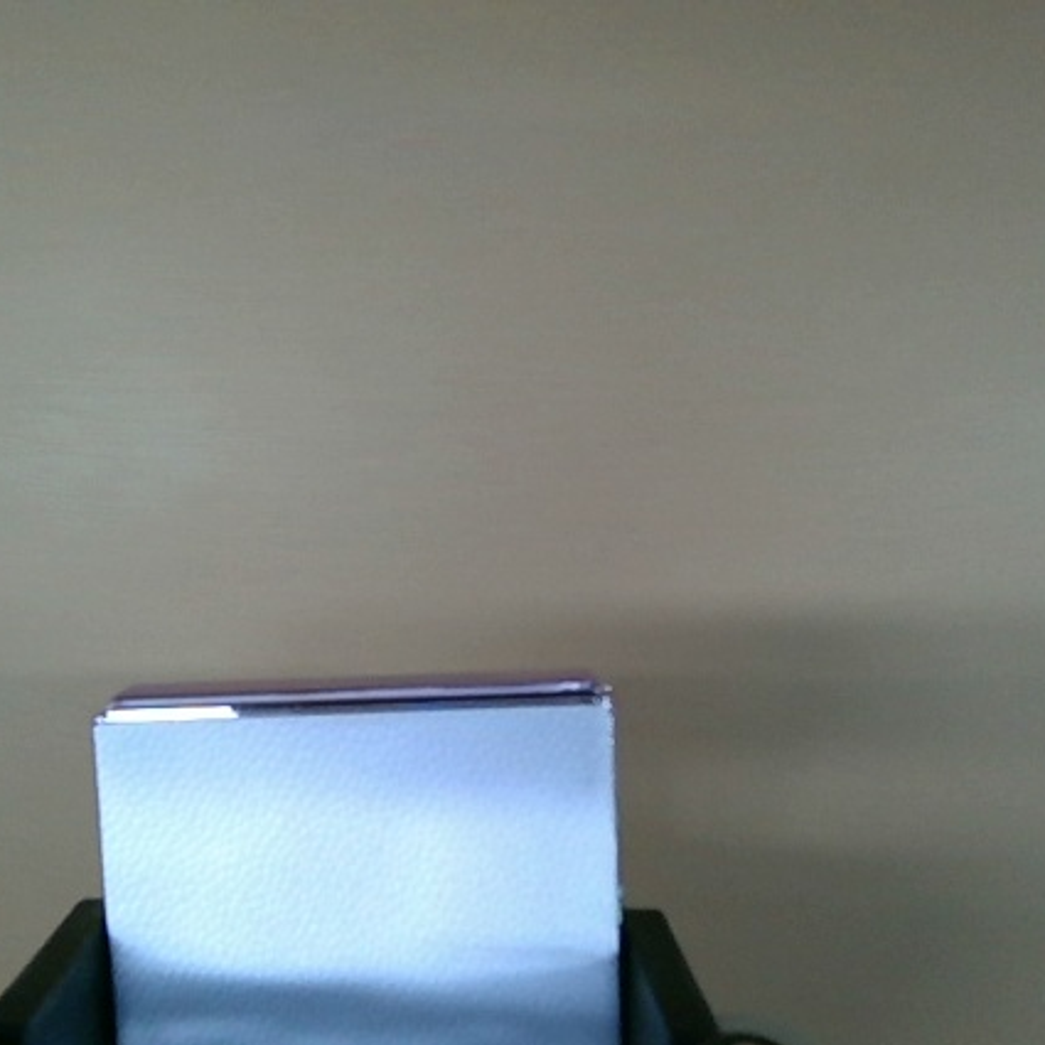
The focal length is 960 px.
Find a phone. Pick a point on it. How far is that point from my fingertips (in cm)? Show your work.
Where the fingertips would meet: pixel (381, 940), depth ≈ 16.4 cm
Phone: pixel (365, 910), depth ≈ 13.5 cm
Forward = object depth - fingertip depth = 13.5 - 16.4 = -2.9 cm
Right of the fingertips ≈ 0.0 cm
Down from the fingertips ≈ -1.5 cm
Total distance = √(forward² + right² + down²) = √((-2.9)² + 0.0² + (-1.5)²) = 3.3 cm
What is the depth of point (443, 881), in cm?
13.5
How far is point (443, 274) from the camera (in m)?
0.213
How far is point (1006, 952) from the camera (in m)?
0.217
